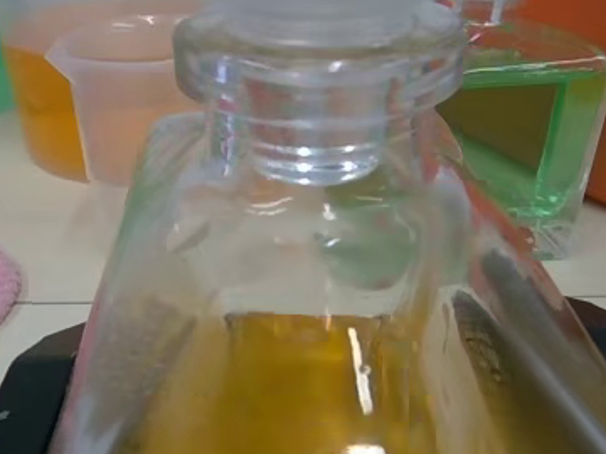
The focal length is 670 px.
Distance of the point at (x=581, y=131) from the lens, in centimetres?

25.9 centimetres

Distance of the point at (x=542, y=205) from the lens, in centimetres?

27.0 centimetres

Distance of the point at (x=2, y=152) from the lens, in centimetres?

38.7 centimetres

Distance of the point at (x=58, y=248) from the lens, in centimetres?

28.8 centimetres

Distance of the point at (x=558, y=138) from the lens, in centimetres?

25.8 centimetres

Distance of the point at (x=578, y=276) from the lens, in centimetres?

28.7 centimetres

